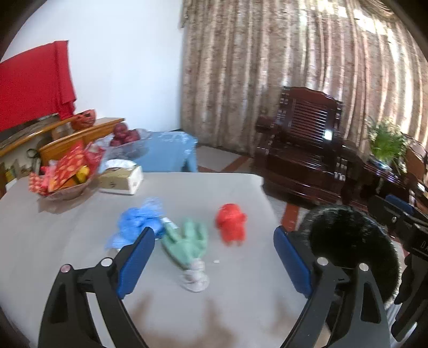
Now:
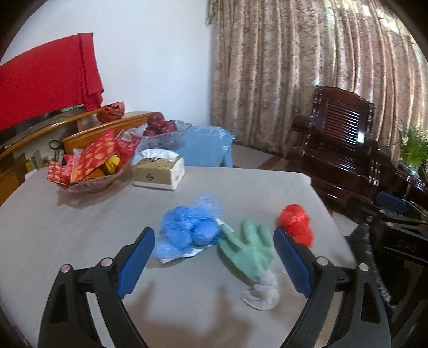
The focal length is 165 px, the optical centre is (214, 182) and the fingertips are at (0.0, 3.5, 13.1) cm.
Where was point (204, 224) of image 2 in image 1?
[149, 222]
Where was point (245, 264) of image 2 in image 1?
[178, 253]
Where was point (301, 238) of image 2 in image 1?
[233, 233]
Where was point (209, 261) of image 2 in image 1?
[155, 251]
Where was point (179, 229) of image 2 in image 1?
[129, 225]
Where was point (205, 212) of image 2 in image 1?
[150, 212]
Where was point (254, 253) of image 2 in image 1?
[187, 244]
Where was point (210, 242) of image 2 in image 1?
[156, 236]
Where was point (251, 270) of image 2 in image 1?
[183, 257]
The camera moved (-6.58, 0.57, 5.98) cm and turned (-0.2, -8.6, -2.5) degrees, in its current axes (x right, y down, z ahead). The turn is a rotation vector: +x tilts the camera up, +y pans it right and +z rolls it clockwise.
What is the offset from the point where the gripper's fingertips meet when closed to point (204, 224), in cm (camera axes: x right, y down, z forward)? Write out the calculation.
Same point in image 1: (149, 222)
Lens distortion: too large to triangulate
Depth ~ 24.1 cm
Right of the camera ~ -1.5 cm
Down from the camera ~ 6.4 cm
Offset = (right, down, depth) - fingertips = (-1.5, 6.4, 24.1) - (0.0, 3.5, 13.1) = (-1.5, 2.9, 11.0) cm
Between the fingers? no
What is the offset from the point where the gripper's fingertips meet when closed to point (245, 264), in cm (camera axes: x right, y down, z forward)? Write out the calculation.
Same point in image 1: (178, 253)
Lens distortion: too large to triangulate
Depth ~ 19.2 cm
Right of the camera ~ 4.1 cm
Down from the camera ~ 10.7 cm
Offset = (right, down, depth) - fingertips = (4.1, 10.7, 19.2) - (0.0, 3.5, 13.1) = (4.1, 7.2, 6.1) cm
Between the fingers? no
